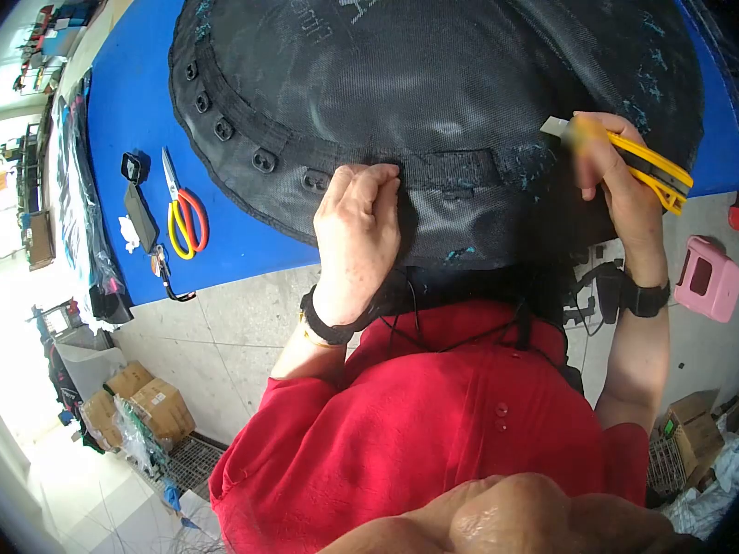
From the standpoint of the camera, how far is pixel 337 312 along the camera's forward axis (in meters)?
0.27

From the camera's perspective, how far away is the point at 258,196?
0.34 m

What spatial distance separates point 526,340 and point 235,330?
5.034ft

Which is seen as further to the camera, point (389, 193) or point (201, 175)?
point (201, 175)

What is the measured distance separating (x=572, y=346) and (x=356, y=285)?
116.0 cm

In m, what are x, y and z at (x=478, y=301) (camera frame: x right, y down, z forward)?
(0.151, 0.035, 0.373)

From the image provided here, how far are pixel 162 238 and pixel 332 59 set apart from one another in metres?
0.44

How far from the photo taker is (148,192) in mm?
423

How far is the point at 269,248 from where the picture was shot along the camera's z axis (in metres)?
0.37

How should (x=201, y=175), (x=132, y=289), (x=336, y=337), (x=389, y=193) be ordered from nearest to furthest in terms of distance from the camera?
(x=389, y=193), (x=336, y=337), (x=201, y=175), (x=132, y=289)

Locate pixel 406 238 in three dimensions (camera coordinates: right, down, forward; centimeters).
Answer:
(4.1, -4.2, 31.0)

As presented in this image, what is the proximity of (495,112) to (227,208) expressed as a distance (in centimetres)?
36.6

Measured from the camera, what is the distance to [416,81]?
24.0cm

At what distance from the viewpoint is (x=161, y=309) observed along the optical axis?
5.902ft

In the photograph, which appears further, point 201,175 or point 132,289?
point 132,289

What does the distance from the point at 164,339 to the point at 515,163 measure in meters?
2.63

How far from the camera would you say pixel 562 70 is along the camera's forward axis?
18.4 cm

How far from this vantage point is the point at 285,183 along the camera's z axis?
0.32 metres

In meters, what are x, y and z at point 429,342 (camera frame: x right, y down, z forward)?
(0.081, 0.089, 0.373)

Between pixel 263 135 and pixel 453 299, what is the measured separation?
1.103 feet

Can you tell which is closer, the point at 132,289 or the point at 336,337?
the point at 336,337

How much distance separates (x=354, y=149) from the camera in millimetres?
285

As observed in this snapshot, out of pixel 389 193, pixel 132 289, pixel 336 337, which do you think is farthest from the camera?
pixel 132 289
